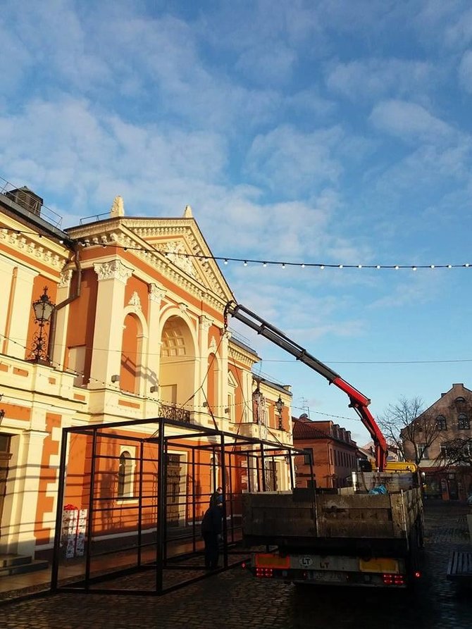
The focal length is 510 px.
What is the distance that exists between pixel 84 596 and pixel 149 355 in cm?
1140

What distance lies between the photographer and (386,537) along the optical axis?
7129 millimetres

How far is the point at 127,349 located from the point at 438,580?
1299 cm

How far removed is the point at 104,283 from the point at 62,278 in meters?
1.83

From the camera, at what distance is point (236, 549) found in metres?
14.4

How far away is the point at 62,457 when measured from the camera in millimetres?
9500

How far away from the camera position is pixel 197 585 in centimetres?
959

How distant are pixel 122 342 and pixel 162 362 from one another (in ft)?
17.3

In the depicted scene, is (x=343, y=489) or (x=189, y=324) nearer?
(x=343, y=489)

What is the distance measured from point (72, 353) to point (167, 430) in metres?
4.61

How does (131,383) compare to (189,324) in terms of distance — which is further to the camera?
(189,324)

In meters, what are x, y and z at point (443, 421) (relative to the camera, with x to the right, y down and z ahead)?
(22.91, 11.82, 56.00)

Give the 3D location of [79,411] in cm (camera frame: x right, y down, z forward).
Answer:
(-497, 309, 1614)

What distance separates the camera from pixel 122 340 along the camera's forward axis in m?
18.6

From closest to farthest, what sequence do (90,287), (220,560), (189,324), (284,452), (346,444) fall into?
(220,560) → (90,287) → (189,324) → (284,452) → (346,444)

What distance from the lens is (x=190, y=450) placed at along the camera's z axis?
803 inches

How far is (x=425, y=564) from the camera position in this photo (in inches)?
466

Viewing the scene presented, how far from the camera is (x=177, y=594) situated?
347 inches

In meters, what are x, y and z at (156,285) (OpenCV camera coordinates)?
(-3.21, -1.16, 20.38)

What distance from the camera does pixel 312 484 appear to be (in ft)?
33.3

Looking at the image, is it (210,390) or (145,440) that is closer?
(145,440)

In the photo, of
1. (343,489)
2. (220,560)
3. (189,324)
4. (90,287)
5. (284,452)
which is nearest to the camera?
(343,489)

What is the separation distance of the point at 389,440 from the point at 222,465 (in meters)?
55.4
